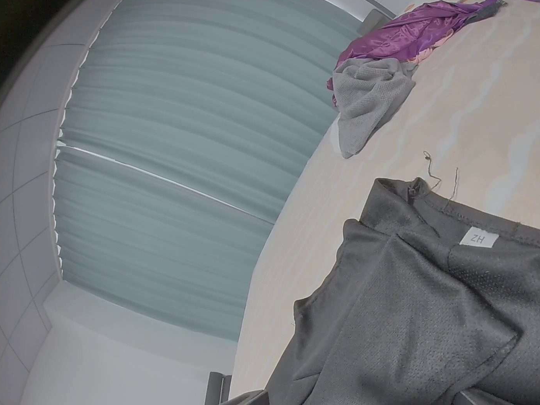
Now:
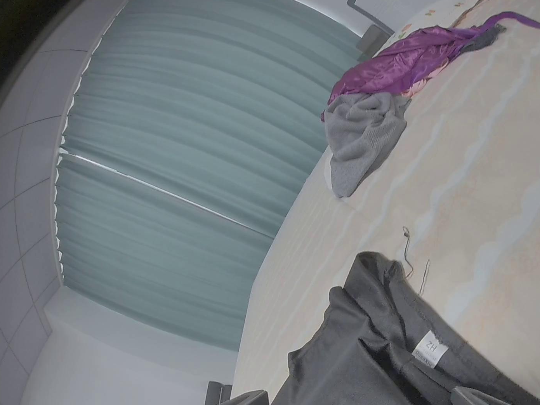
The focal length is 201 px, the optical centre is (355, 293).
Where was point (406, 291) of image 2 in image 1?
[436, 200]
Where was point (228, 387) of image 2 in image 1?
[228, 377]
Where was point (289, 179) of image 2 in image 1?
[290, 163]
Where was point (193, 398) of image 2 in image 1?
[195, 389]
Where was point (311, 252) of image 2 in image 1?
[317, 214]
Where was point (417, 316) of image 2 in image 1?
[452, 221]
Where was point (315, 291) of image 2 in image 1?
[322, 245]
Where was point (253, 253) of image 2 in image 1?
[254, 239]
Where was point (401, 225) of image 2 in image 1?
[421, 150]
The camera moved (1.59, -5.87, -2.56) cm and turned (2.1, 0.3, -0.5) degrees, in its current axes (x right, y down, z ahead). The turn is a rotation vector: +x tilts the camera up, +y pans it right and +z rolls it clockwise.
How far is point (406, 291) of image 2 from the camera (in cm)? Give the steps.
In image 1: (436, 200)
Lens distortion: too large to triangulate
Depth by eye ≈ 15.6 cm
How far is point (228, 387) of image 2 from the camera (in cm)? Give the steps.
In image 1: (228, 377)
Lens distortion: too large to triangulate
Depth by eye ≈ 191.7 cm
